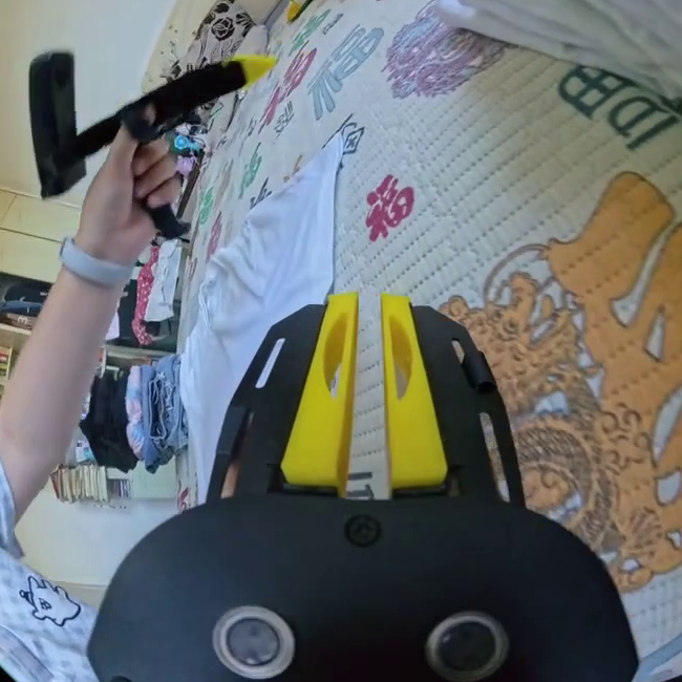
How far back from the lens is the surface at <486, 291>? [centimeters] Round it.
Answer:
about 12 cm
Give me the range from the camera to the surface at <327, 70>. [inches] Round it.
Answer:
about 11 in
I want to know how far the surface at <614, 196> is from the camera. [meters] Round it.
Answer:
about 0.07 m
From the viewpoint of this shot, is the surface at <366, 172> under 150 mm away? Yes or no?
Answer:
no
